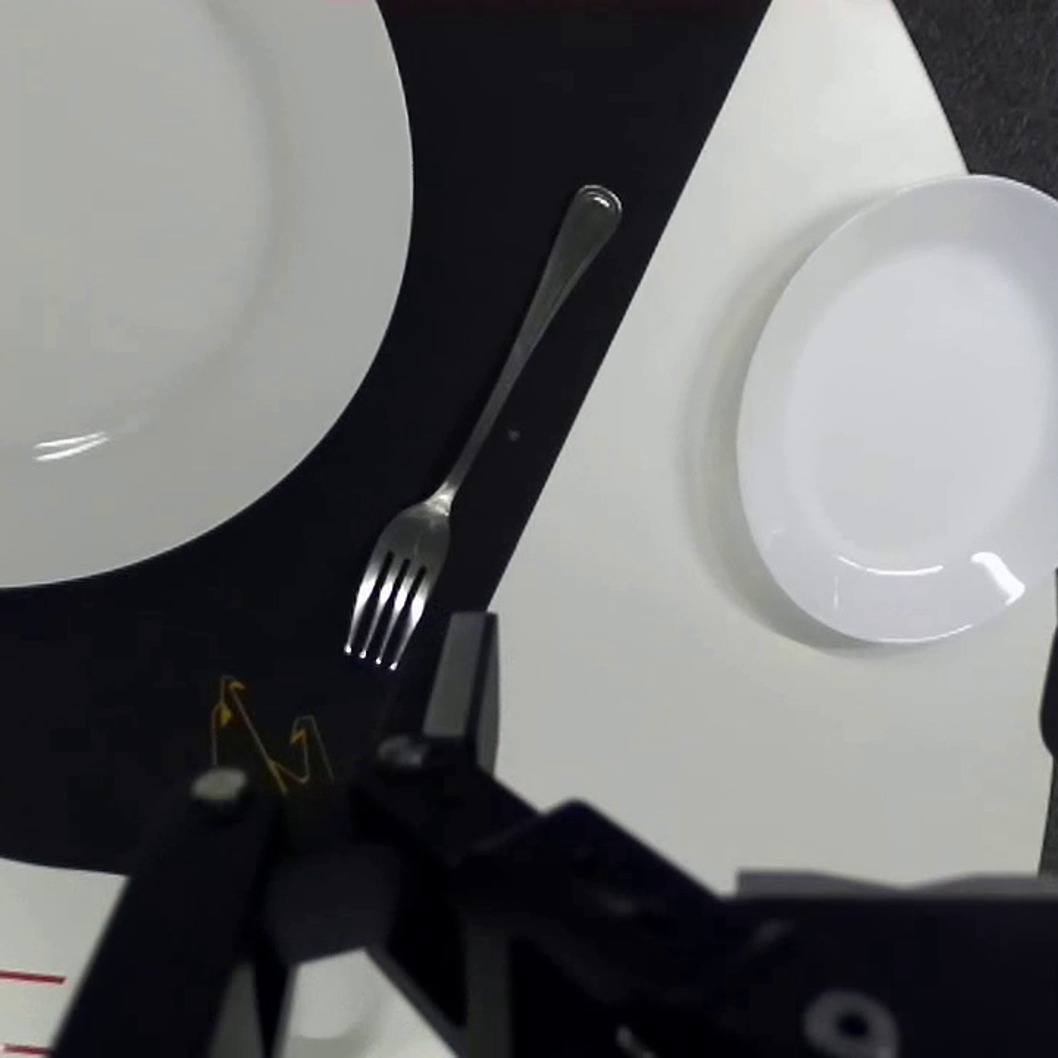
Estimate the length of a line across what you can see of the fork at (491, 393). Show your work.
Physical size: about 18.4 cm
Edges: (359, 658), (596, 185)
Apparent size = sqrt((596 - 359)^2 + (658 - 185)^2) = 529 px
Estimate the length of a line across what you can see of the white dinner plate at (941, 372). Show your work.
Physical size: about 19.1 cm
Edges: (845, 634), (1025, 185)
Apparent size = sqrt((1025 - 845)^2 + (634 - 185)^2) = 484 px
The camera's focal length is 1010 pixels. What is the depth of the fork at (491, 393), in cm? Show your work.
Depth = focal length * physical size / apparent size = 1010 * 18.4 / 529 = 35.1 cm
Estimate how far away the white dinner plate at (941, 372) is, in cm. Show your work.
Depth = focal length * physical size / apparent size = 1010 * 19.1 / 484 = 39.9 cm
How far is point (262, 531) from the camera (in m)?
0.338
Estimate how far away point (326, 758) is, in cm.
36.7
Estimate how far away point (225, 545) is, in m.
0.335
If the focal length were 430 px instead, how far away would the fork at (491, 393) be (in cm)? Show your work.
Depth = focal length * physical size / apparent size = 430 * 18.4 / 529 = 15.0 cm
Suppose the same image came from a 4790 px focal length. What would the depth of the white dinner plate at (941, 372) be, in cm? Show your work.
Depth = focal length * physical size / apparent size = 4790 * 19.1 / 484 = 189.0 cm
